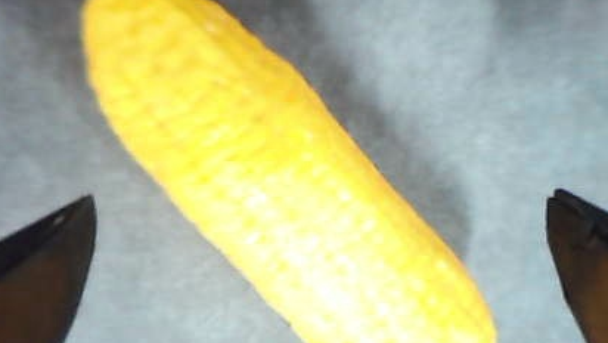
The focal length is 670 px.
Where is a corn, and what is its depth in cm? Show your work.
Position in the image: (285, 197)
Endpoints: (220, 250), (348, 136)
Size in the image = √((348 − 220)² + (250 − 136)²) = 171 px
Real size ≈ 3.8 cm
Depth = focal length × real size / size in the image = 670 × 3.8 / 171 = 14.9 cm
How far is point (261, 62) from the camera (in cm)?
14.4
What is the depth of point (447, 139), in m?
0.187
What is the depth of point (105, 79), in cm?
14.0
